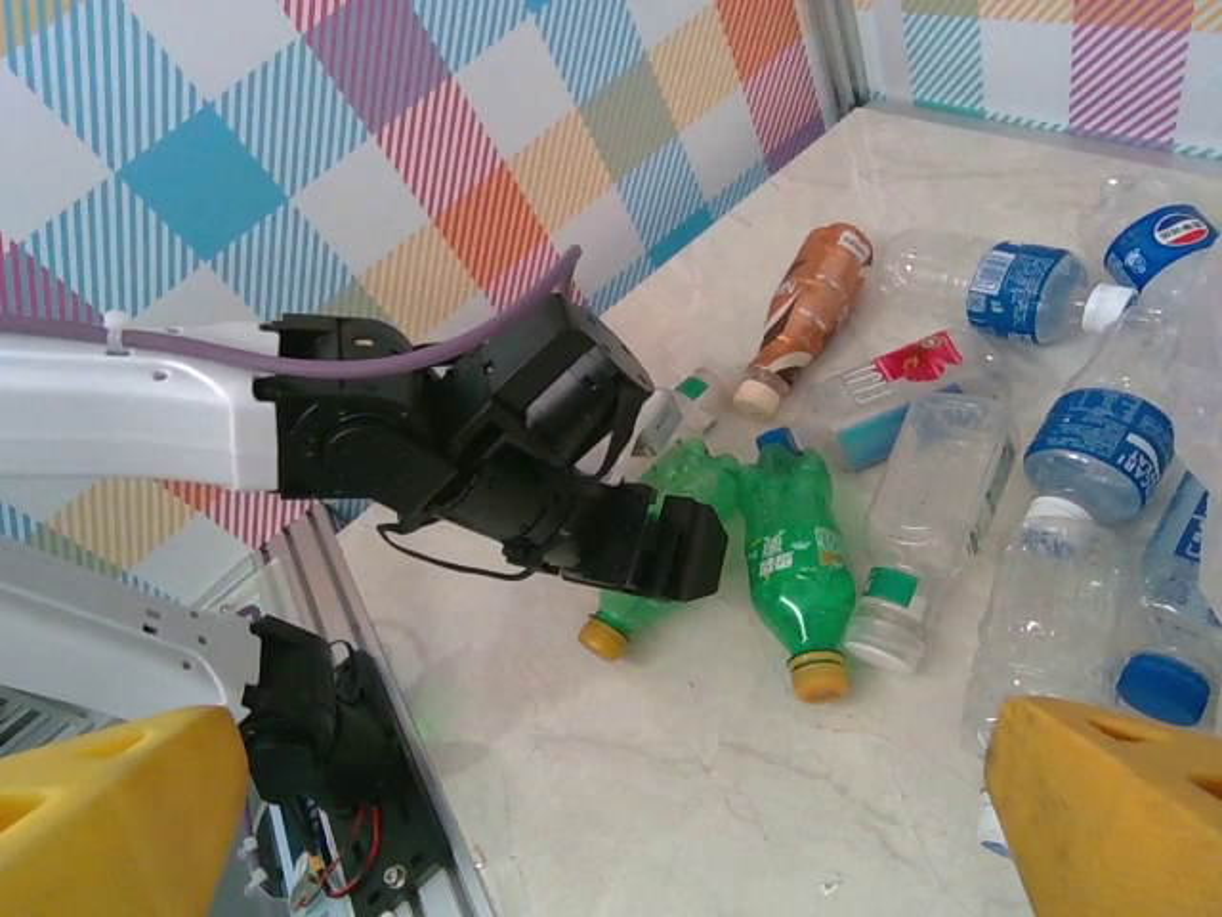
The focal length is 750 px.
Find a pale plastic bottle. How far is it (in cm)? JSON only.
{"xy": [951, 459], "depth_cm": 43.1}
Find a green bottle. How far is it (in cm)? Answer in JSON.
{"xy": [799, 577], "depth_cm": 42.8}
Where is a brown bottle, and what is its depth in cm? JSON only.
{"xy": [821, 285], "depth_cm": 57.2}
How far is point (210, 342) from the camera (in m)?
0.304
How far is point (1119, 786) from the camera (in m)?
0.071
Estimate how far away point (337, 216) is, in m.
0.647
